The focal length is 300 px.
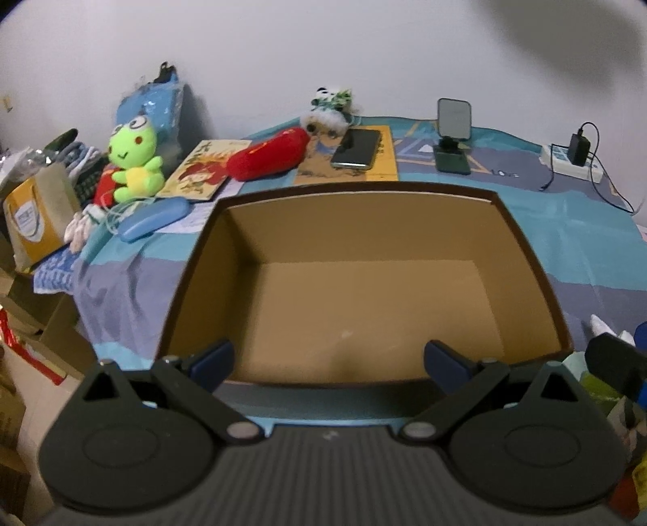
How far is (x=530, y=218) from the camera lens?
0.422 metres

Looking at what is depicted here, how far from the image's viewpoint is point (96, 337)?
16.01 inches

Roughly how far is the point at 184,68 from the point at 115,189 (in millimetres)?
347

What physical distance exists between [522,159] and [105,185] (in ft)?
3.178

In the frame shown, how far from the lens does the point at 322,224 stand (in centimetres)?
34.9

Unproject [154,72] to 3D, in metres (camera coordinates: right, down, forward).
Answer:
(-0.470, -0.514, 0.556)

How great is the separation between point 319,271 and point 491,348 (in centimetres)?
22.6

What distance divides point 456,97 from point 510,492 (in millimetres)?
709

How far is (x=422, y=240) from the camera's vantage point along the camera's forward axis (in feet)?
1.179

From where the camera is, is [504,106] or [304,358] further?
[504,106]

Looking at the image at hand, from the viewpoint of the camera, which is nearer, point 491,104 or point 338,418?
point 338,418

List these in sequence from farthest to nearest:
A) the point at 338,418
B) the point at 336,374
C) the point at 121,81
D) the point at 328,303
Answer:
the point at 121,81
the point at 328,303
the point at 336,374
the point at 338,418

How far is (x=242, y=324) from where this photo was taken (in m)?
0.332

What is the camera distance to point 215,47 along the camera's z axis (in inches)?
20.58

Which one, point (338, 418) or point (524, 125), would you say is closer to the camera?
point (338, 418)

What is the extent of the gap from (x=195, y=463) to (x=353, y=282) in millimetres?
324

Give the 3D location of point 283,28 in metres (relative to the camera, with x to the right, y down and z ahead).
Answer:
(-0.109, -0.516, 0.488)

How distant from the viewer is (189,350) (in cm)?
23.8

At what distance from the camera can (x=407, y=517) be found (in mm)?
34

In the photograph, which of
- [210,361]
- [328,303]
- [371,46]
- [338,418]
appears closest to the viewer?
[210,361]

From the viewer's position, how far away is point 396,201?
1.077 ft

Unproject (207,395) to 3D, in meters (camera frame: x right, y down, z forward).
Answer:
(-0.036, 0.036, 0.075)

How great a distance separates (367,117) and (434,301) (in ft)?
1.611
